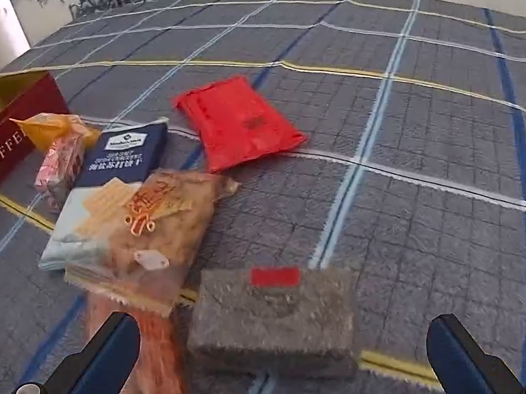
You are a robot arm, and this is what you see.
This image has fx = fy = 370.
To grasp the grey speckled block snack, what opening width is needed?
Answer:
1.5 inches.
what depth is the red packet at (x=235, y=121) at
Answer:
9.0 inches.
